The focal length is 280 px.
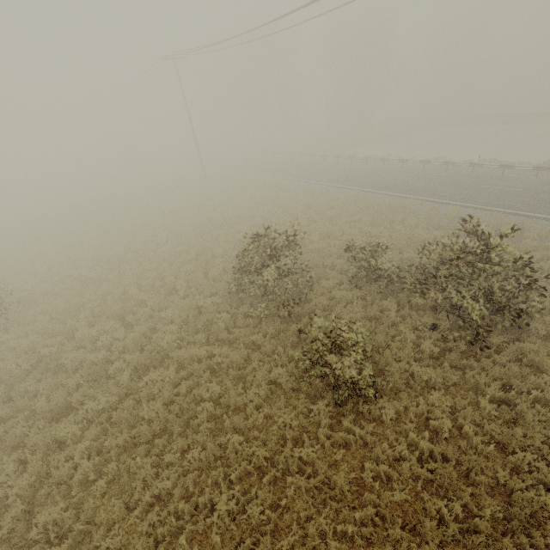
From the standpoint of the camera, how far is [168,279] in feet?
44.0

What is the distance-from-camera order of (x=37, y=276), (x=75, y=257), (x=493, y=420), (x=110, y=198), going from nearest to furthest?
1. (x=493, y=420)
2. (x=37, y=276)
3. (x=75, y=257)
4. (x=110, y=198)

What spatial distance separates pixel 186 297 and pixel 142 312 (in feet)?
6.78

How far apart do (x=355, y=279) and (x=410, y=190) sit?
41.5ft

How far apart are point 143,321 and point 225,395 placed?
566 cm

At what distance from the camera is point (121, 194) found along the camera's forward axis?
1292 inches

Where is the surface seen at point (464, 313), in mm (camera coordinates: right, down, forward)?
(6358, 1283, 9227)

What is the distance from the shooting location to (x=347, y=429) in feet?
22.3

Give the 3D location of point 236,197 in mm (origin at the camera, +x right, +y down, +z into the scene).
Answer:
(-3494, -7106, 25125)

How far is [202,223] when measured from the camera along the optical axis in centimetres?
2078

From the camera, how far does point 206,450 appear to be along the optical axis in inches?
257

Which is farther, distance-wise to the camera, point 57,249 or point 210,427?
point 57,249

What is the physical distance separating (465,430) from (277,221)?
14595mm

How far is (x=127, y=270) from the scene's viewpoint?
15008mm

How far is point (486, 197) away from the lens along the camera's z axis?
1719 cm

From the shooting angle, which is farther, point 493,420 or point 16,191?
point 16,191

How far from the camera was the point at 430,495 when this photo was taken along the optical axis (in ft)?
18.2

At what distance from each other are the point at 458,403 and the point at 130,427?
8492 mm

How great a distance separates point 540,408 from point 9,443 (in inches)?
522

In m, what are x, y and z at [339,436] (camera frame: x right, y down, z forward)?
(1.53, 3.86, 6.56)

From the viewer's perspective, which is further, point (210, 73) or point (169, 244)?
point (210, 73)

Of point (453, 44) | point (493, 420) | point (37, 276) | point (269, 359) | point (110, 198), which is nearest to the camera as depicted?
point (493, 420)
